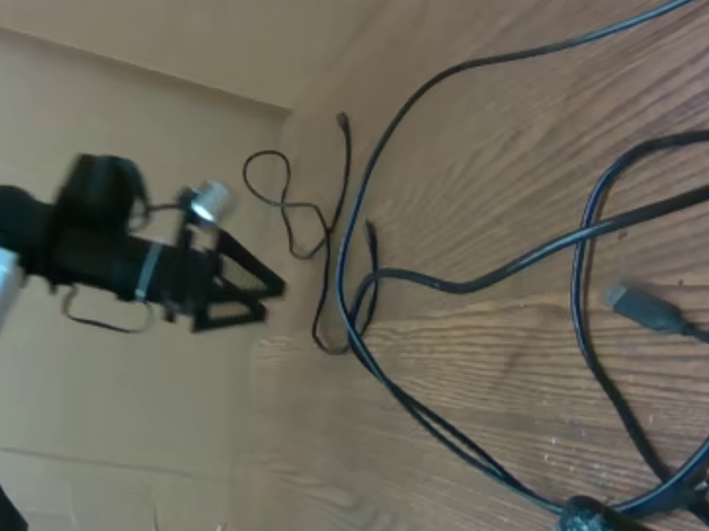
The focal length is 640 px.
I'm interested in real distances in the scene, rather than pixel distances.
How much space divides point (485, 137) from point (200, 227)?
0.258 metres

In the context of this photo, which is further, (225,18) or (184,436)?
(184,436)

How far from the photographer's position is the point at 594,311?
36.3cm

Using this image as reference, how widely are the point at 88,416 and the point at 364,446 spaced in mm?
513

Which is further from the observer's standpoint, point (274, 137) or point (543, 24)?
point (274, 137)

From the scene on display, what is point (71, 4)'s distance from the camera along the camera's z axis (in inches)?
31.70

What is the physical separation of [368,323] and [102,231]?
264 mm

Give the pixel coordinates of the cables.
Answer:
[586,235]

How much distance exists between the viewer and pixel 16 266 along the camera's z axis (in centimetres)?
49.5

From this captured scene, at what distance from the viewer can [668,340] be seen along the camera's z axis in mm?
319

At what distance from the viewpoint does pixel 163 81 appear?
1029 mm

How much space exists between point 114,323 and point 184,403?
0.166 metres

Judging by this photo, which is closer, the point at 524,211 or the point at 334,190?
the point at 524,211

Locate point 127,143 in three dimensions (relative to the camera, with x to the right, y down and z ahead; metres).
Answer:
(-0.368, -0.200, 0.998)

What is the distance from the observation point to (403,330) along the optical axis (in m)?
0.552

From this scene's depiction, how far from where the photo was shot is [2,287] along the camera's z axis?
483 millimetres

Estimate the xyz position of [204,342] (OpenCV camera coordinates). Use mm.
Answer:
(-240, 123, 985)

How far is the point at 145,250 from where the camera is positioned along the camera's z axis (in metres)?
0.546
